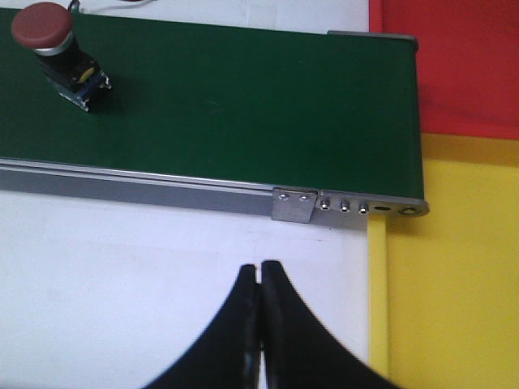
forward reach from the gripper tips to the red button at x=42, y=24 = 7.0 in.
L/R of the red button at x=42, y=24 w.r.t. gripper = Left.
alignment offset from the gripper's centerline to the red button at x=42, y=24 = Left 5.4 in, up 3.1 in.
